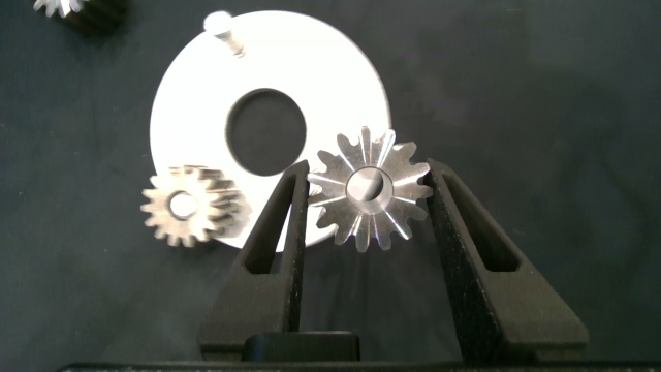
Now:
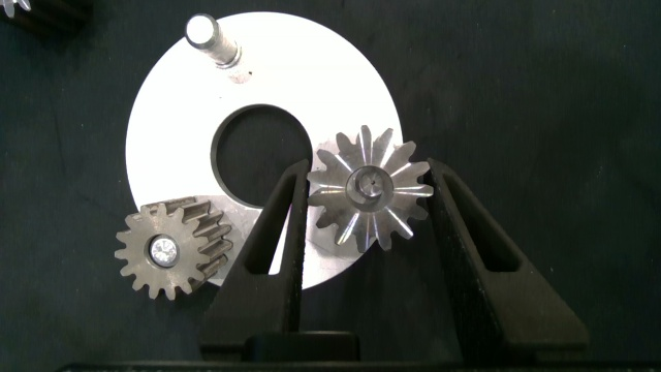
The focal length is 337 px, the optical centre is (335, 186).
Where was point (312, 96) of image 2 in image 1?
[309, 81]
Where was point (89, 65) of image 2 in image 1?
[122, 57]
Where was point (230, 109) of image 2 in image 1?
[243, 91]
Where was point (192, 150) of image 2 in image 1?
[207, 127]
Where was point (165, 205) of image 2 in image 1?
[184, 167]
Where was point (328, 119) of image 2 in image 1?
[322, 100]
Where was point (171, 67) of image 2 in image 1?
[191, 58]
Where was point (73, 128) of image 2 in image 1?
[107, 110]
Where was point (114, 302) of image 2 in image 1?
[136, 260]
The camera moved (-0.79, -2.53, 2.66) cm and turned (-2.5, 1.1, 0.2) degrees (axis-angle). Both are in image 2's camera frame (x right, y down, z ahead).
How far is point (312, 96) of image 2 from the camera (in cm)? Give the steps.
In image 1: (309, 81)
Lens distortion: small
Without the rotation = (309, 81) rotated by (2.5, -1.1, -0.2) degrees = (302, 65)
Parallax in y = 65 - 96 = -31 px
Pixels from centre = 65 - 186 = -121 px
Depth = (focal length * move down - pixels from centre * move ahead) / parallax = (337 * (-2.53) - (-121) * 2.66) / (-31) = (-852.61 - (-321.86)) / (-31) = -530.75 / (-31) = 17.1 cm
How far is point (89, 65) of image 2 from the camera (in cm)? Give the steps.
In image 1: (122, 57)
Lens distortion: small
Without the rotation = (122, 57) rotated by (2.5, -1.1, -0.2) degrees = (108, 39)
Parallax in y = 39 - 65 = -26 px
Pixels from centre = 39 - 186 = -147 px
Depth = (focal length * move down - pixels from centre * move ahead) / parallax = (337 * (-2.53) - (-147) * 2.66) / (-26) = (-852.61 - (-391.02)) / (-26) = -461.59 / (-26) = 17.8 cm
